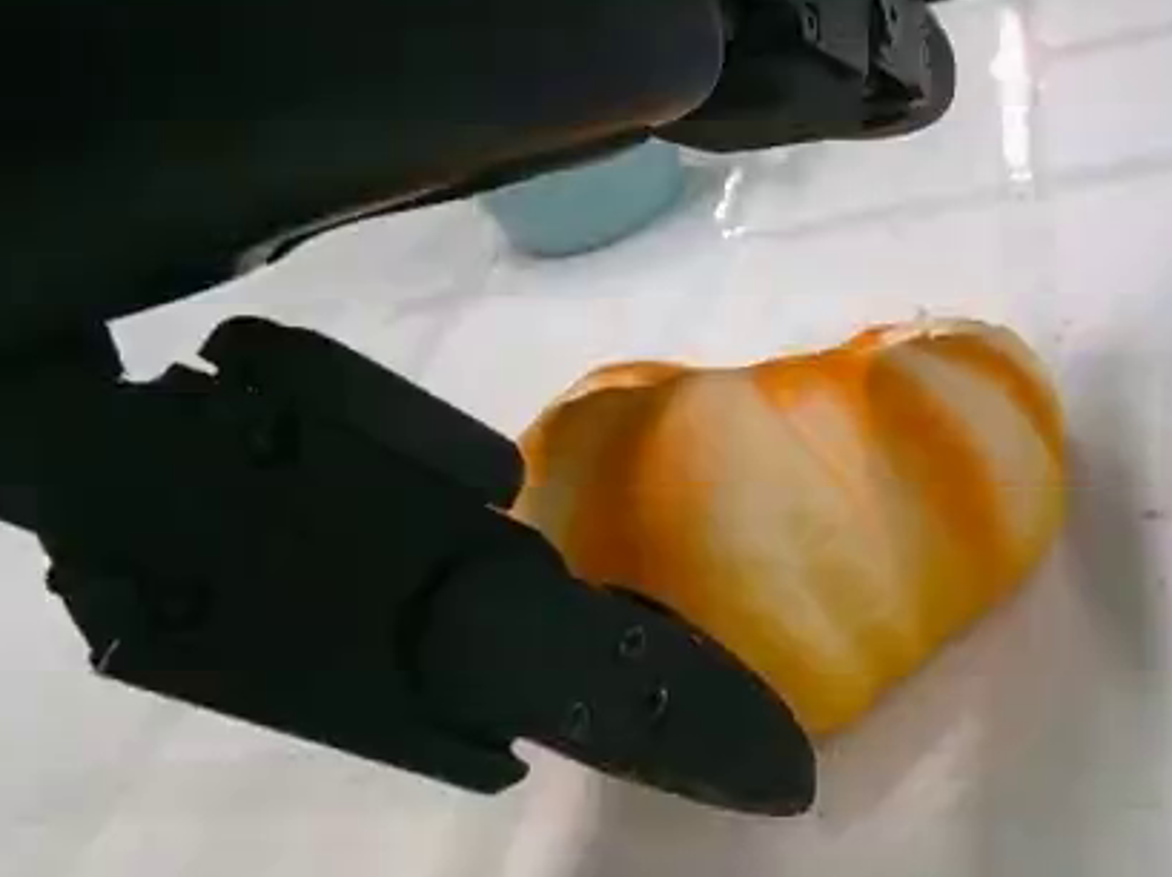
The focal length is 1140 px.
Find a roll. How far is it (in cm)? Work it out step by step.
Pixel: (812, 514)
Opposite edges: (773, 360), (827, 734)
Size in the image = sqrt((827 - 773)**2 + (734 - 360)**2) = 378 px
True size ~ 5.8 cm
Distance = focal length * true size / size in the image = 1140 * 5.8 / 378 = 17.5 cm
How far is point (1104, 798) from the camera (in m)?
0.16
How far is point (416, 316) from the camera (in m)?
0.37
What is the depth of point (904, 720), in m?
0.18
